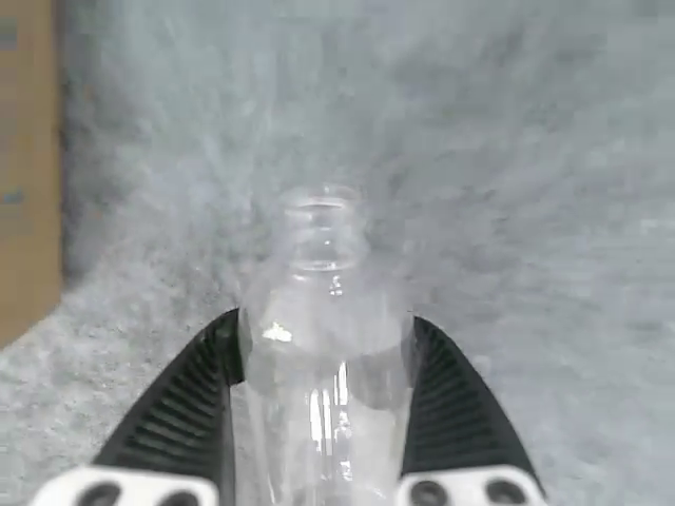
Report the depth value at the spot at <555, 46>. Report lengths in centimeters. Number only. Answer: 17.3
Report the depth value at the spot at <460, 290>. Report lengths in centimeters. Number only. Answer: 18.8
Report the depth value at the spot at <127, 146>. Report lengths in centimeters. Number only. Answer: 16.9
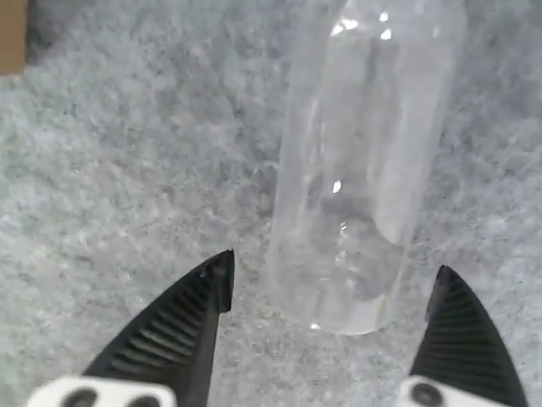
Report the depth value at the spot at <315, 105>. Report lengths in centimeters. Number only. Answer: 12.8
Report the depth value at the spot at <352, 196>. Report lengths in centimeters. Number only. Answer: 14.0
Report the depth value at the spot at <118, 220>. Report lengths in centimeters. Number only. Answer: 14.2
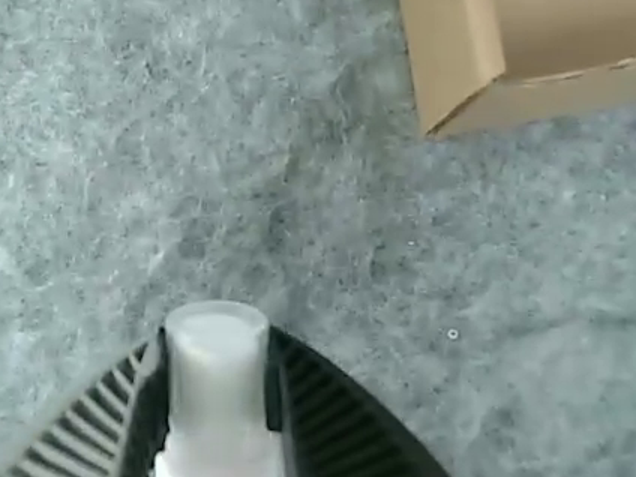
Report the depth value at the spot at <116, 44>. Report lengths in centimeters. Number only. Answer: 19.6
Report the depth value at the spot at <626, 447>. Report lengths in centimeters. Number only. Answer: 18.8
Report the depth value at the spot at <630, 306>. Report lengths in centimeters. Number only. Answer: 19.2
